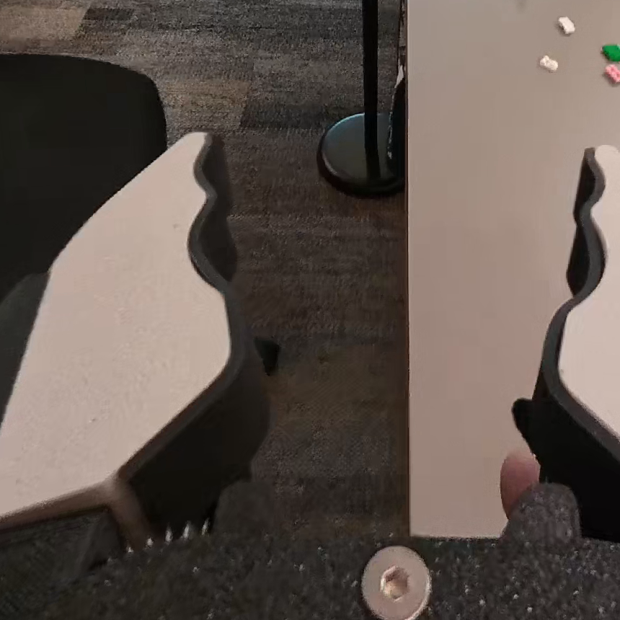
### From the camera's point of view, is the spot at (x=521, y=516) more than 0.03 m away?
Yes.

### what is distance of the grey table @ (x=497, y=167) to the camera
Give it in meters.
0.379

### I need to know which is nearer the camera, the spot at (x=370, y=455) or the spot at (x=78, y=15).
spot at (x=370, y=455)

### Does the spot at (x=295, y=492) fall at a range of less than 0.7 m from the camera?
No.

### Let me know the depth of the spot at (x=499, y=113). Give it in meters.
0.401

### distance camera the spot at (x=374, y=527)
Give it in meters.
0.974

